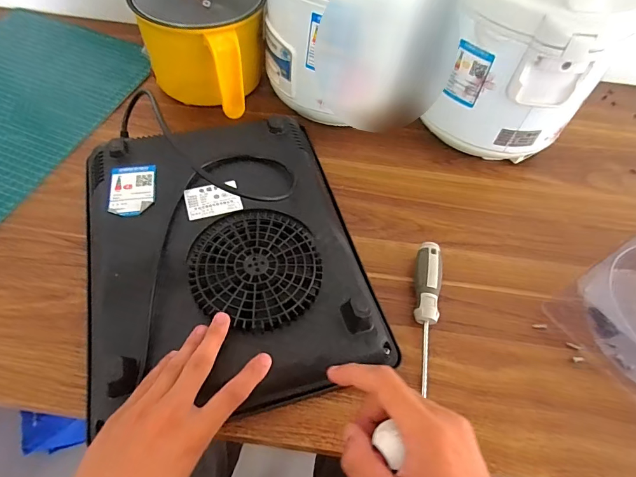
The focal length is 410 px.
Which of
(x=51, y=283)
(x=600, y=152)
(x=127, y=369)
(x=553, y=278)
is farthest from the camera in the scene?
(x=600, y=152)

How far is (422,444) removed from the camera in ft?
0.755

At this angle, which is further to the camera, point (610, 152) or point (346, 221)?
point (610, 152)

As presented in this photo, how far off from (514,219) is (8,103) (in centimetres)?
70.5

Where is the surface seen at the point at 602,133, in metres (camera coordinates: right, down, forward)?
(0.415, -0.153, 0.613)

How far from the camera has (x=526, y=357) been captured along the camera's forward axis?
410mm

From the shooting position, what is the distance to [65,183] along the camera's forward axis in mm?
471

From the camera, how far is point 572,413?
38.4cm

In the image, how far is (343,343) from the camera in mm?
360

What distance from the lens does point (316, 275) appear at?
38.4cm

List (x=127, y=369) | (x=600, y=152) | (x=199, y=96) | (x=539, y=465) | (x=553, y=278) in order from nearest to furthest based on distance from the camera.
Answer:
(x=127, y=369), (x=539, y=465), (x=553, y=278), (x=199, y=96), (x=600, y=152)

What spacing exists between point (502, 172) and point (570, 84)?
5.60 inches

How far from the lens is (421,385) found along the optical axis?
0.376m

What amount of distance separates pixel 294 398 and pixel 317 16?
0.393 m

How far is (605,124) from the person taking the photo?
2.109 ft

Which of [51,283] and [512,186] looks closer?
[51,283]

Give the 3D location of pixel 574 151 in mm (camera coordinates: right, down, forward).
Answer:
(360, -123, 589)

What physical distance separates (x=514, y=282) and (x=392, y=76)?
0.935 feet

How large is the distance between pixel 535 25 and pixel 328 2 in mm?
206

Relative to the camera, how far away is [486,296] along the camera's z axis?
0.444 meters

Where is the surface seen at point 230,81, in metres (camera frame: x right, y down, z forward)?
(-0.108, -0.194, 0.495)

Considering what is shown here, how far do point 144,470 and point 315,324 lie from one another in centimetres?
17.2

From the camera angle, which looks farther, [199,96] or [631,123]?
[631,123]
